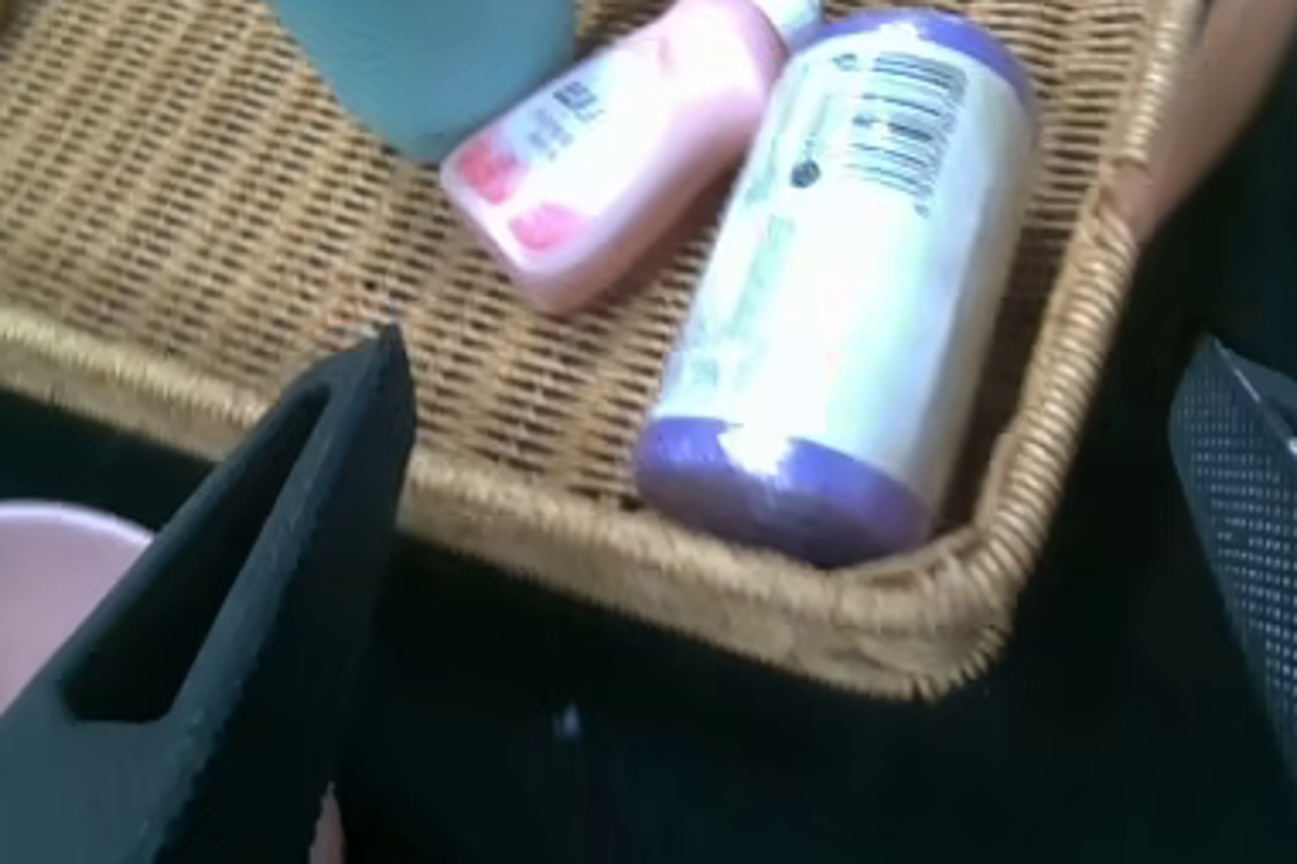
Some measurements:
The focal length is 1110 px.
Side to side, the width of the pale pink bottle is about 4.6cm.
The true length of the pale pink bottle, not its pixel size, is 9.1cm.
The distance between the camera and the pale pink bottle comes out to 27.8cm.
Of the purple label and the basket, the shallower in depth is the purple label.
